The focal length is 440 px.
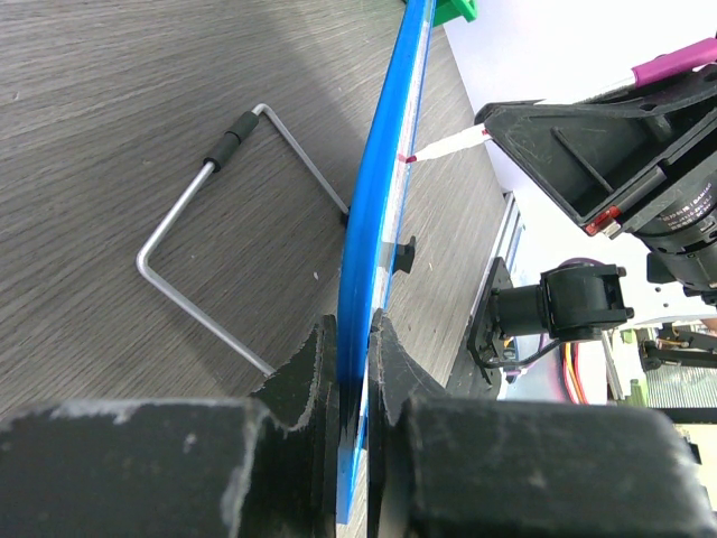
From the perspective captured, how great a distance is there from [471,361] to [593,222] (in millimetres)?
274

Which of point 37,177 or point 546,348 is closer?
point 37,177

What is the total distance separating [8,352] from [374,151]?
149 mm

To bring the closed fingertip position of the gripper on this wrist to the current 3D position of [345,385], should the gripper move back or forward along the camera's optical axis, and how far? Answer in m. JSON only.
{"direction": "back", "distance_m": 0.041}

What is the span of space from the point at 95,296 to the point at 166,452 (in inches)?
6.91

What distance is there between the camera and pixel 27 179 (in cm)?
16.7

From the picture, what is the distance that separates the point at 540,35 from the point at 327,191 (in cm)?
50.3

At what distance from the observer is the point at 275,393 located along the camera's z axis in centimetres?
8.2

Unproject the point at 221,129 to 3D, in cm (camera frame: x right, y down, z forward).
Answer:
(-8.0, -8.2, 25.3)

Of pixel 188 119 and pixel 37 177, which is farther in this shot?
pixel 188 119

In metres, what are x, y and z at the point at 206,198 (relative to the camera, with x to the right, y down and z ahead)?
(-0.082, -0.039, 0.235)

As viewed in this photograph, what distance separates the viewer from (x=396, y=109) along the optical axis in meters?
0.100

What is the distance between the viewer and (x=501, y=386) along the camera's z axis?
0.557 m

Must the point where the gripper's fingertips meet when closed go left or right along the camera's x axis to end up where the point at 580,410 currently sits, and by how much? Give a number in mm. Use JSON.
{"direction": "right", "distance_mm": 21}

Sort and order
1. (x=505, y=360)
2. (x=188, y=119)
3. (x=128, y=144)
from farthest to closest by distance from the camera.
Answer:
(x=505, y=360), (x=188, y=119), (x=128, y=144)

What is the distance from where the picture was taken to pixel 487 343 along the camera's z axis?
1.705 feet

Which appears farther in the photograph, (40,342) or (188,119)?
(188,119)

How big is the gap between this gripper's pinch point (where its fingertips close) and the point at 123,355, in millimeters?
104

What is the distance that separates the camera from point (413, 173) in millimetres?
460

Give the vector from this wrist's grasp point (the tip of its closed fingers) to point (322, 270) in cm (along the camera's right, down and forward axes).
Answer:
(-2.3, -1.9, 15.5)

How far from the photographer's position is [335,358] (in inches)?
4.07

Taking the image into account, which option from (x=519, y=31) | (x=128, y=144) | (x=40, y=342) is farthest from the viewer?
(x=519, y=31)

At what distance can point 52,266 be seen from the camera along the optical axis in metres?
0.169

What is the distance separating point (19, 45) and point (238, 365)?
168 mm

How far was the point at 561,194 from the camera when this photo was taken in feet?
0.832

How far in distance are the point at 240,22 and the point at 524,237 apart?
2.102 ft

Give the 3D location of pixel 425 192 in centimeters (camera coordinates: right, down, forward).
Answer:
(7.1, -8.6, 47.6)
